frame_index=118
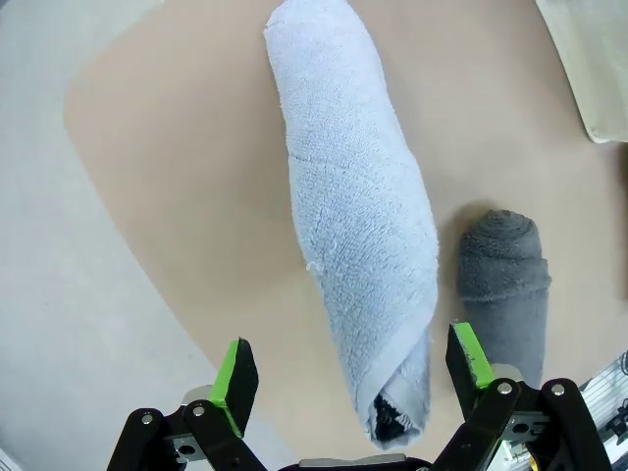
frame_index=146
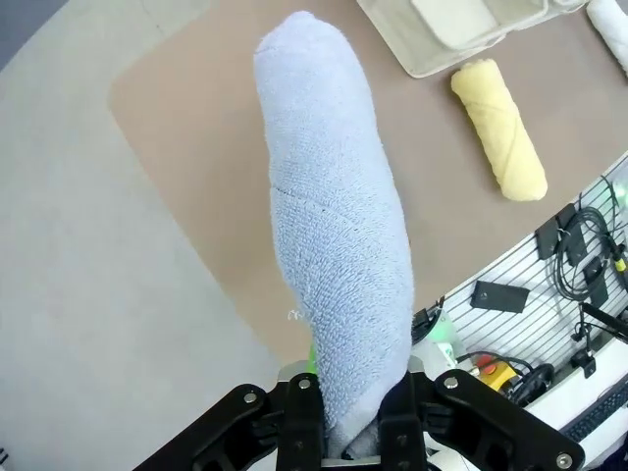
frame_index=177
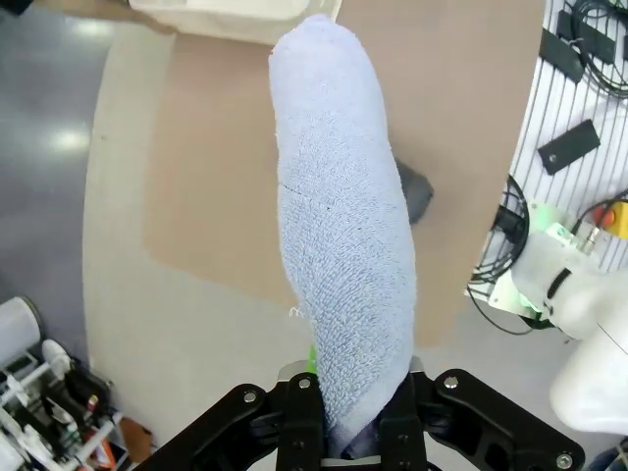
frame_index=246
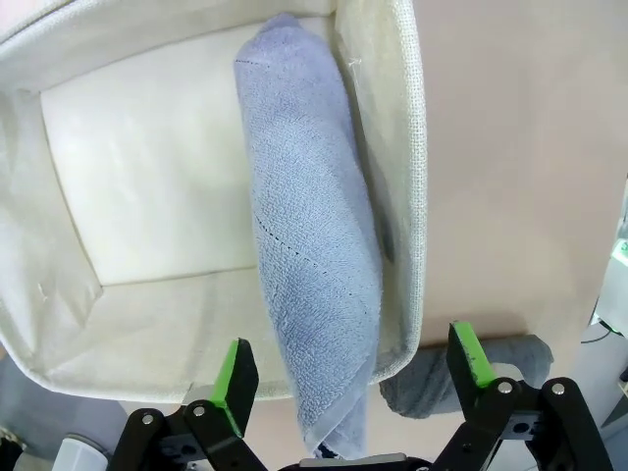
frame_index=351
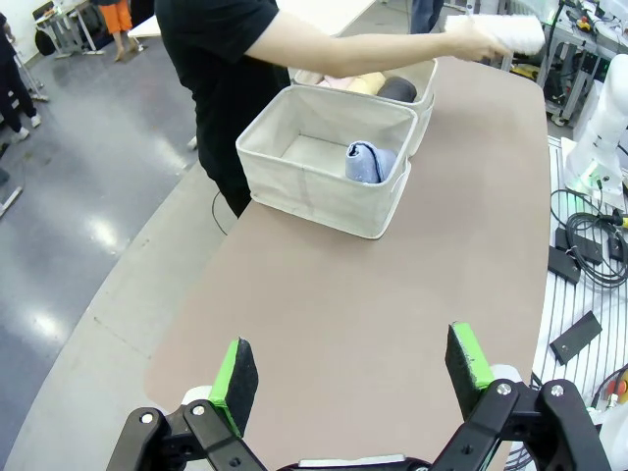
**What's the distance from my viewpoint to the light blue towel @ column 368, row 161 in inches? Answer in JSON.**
{"estimate_in": 20.0}

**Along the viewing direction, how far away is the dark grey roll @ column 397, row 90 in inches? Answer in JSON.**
{"estimate_in": 29.5}

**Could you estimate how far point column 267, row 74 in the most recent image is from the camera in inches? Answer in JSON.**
{"estimate_in": 28.9}

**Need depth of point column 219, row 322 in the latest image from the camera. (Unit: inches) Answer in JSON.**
{"estimate_in": 22.5}

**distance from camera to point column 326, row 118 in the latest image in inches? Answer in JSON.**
{"estimate_in": 28.7}

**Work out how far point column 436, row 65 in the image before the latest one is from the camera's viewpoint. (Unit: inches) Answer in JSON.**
{"estimate_in": 9.6}

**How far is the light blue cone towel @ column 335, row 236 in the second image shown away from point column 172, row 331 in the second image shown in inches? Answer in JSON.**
{"estimate_in": 61.3}

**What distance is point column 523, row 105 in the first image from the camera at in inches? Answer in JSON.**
{"estimate_in": 9.8}

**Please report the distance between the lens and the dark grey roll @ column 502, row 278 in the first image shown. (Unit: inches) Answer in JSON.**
{"estimate_in": 8.8}

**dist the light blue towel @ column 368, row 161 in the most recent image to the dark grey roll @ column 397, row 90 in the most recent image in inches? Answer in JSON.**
{"estimate_in": 13.8}

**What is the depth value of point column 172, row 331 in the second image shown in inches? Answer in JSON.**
{"estimate_in": 58.2}

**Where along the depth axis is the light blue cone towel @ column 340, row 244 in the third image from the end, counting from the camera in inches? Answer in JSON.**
{"estimate_in": 4.5}

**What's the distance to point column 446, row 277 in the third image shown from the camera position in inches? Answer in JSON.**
{"estimate_in": 21.6}

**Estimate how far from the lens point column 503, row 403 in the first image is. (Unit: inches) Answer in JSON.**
{"estimate_in": 3.0}

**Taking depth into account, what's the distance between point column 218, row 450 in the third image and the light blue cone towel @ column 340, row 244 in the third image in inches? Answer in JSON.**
{"estimate_in": 2.9}

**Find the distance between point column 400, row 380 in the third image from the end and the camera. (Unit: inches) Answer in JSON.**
{"estimate_in": 4.0}

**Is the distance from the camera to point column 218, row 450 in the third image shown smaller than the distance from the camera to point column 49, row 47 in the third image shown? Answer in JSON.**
{"estimate": true}

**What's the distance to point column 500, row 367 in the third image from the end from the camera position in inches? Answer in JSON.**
{"estimate_in": 46.1}

